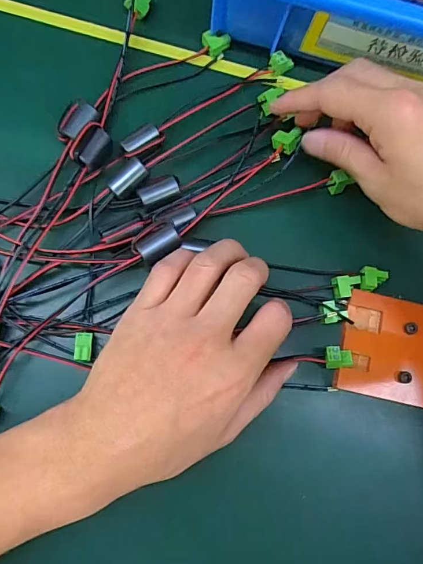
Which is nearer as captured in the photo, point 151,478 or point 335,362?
point 151,478

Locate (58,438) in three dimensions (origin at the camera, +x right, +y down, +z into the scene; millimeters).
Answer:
(-82, 83, 222)

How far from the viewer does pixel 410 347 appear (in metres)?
0.298

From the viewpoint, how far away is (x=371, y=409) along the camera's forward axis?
29.6 centimetres

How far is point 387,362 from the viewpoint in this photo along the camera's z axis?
0.970 feet

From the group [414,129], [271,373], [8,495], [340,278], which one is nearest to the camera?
[8,495]

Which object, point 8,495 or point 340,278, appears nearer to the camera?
point 8,495

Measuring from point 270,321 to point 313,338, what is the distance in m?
0.077

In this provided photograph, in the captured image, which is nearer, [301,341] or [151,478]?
[151,478]

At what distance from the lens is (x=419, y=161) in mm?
233

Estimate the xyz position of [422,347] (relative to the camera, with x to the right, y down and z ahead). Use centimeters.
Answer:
(14.8, 4.7, 29.8)

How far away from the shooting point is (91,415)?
8.93 inches

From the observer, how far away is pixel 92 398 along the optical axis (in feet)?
0.762

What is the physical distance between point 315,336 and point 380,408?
0.219ft

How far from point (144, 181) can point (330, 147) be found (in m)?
0.127

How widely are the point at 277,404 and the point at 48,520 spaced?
15.5 cm

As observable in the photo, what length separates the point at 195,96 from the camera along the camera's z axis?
1.082ft

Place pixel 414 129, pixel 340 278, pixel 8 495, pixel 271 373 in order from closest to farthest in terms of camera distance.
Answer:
pixel 8 495, pixel 414 129, pixel 271 373, pixel 340 278

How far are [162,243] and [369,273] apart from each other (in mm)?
149

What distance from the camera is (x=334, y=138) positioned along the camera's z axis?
0.281m

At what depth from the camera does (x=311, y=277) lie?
0.317 m

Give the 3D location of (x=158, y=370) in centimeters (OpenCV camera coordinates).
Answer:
(-2.8, 4.8, 22.6)

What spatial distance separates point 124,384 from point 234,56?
262 millimetres
